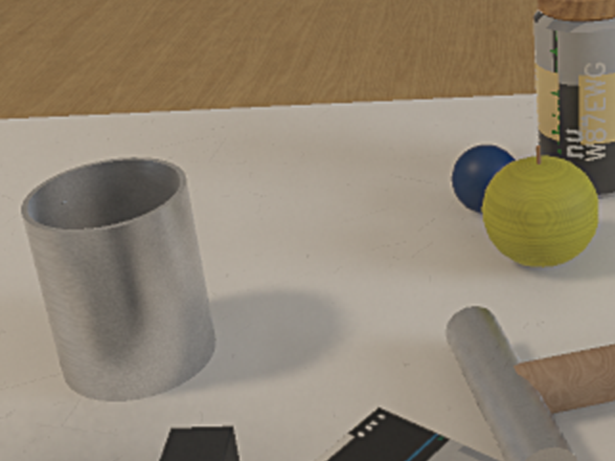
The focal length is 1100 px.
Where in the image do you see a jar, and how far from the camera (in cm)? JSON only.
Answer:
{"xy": [591, 75], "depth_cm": 63.4}

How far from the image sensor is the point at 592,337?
0.553 metres

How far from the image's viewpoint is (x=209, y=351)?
57.8 cm

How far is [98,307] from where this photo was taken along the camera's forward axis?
531 millimetres

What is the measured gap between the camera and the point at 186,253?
0.545 m

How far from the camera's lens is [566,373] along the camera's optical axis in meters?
0.492

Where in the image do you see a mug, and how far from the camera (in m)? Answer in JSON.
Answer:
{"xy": [121, 276], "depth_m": 0.524}

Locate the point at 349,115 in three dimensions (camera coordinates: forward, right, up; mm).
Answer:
(843, 32, 88)

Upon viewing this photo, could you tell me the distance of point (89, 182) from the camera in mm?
581

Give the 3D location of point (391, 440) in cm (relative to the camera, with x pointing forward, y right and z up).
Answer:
(38.9, 2.9, -7.3)

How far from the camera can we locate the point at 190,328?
557 mm

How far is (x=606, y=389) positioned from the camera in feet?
1.618

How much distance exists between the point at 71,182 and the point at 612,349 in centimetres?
28.2
